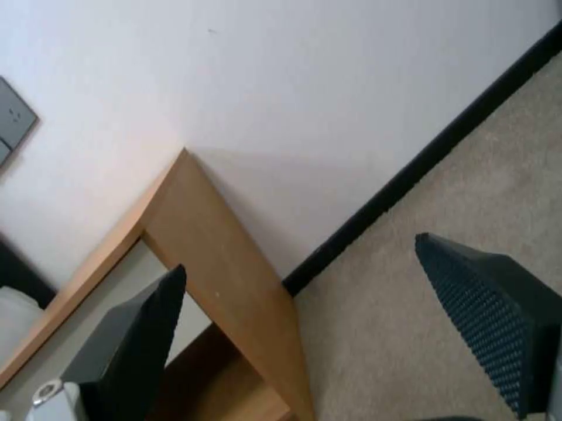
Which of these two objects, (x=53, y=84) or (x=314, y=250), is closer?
(x=53, y=84)

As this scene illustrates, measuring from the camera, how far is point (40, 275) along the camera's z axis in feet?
2.449

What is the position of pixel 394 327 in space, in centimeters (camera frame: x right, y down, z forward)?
(22.7, 17.5, 57.3)

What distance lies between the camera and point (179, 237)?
46.7 centimetres

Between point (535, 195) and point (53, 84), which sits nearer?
point (535, 195)

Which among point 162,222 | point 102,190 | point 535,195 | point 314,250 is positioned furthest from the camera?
point 314,250

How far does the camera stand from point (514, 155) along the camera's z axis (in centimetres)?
60.1

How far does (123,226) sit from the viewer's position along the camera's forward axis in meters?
0.510

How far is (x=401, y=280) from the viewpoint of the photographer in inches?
24.59

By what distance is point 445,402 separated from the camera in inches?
17.58

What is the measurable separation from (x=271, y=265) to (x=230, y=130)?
0.314 metres

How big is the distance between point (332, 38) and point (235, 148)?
295 mm

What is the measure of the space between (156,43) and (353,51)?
17.24 inches

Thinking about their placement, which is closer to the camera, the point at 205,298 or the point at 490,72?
the point at 205,298

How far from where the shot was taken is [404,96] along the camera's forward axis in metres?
0.702

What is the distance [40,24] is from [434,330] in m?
0.899

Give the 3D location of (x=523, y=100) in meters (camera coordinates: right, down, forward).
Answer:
(0.574, -0.200, 0.673)

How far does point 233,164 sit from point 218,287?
0.928 ft

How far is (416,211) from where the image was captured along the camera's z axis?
2.318 feet

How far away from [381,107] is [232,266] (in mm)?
463

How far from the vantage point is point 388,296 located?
0.625 m

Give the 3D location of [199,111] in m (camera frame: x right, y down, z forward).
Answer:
(-0.195, -0.177, 0.664)

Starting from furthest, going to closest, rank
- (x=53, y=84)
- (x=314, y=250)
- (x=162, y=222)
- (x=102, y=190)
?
(x=314, y=250) > (x=102, y=190) > (x=53, y=84) > (x=162, y=222)
